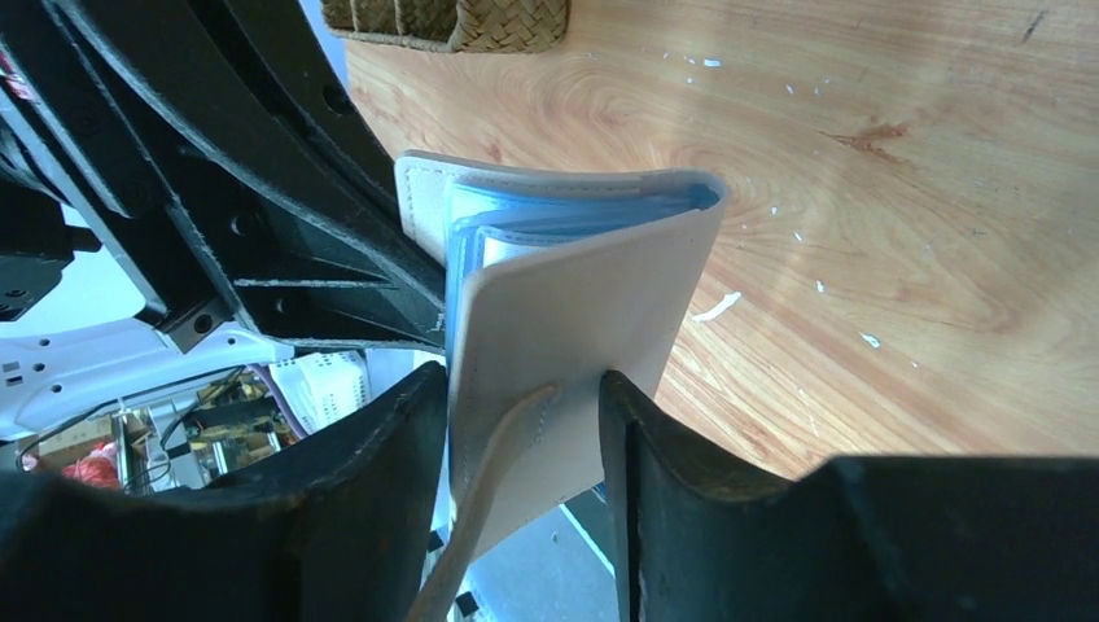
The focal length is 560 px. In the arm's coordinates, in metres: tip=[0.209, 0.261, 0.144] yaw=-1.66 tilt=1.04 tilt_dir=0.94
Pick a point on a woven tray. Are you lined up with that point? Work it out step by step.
Woven tray: at (502, 26)
Spot straight below the gripper: (808, 274)
Error right in the image: about -0.153 m
Error up in the image: about 0.094 m
Image right, in the arm's axes = (cos(yaw), sin(yaw)) = (cos(-1.66), sin(-1.66)) = (-0.089, -0.996)
Image up, in the arm's axes = (-sin(yaw), cos(yaw)) = (0.996, -0.089)
Move = error right * image right + error up * image up = -0.153 * (-0.089, -0.996) + 0.094 * (0.996, -0.089) = (0.107, 0.144) m
Target = tip + move = (0.209, 0.261) + (0.107, 0.144) = (0.316, 0.405) m
Length of the move = sqrt(0.107^2 + 0.144^2) = 0.179 m
Lined up (within 0.02 m)? 0.179 >= 0.02, so no
